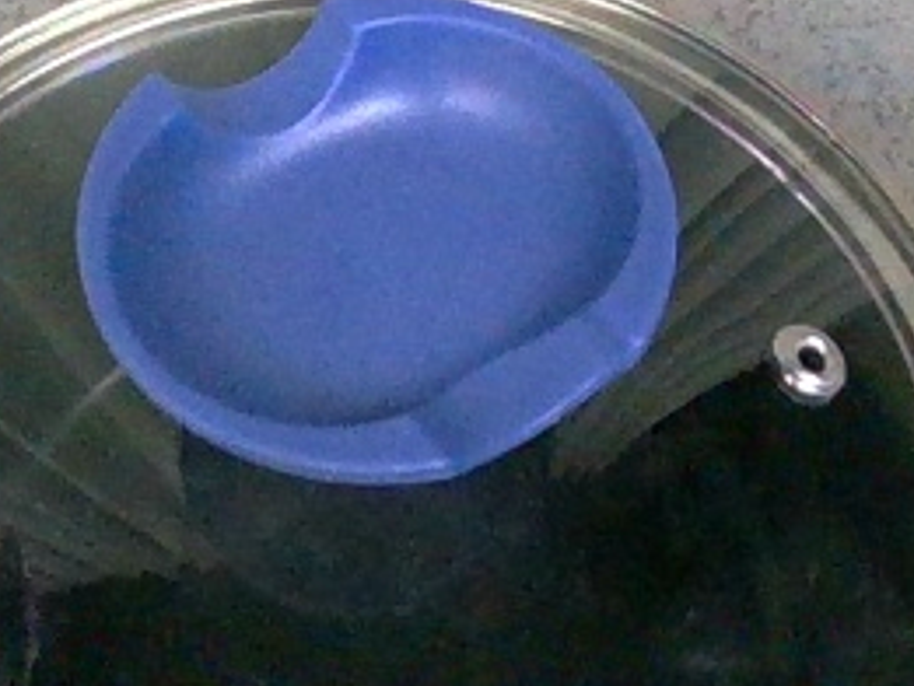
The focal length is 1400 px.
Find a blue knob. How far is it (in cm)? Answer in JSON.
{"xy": [376, 239], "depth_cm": 14.8}
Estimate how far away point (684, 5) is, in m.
0.343
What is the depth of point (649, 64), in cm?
21.7
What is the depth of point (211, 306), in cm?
14.0
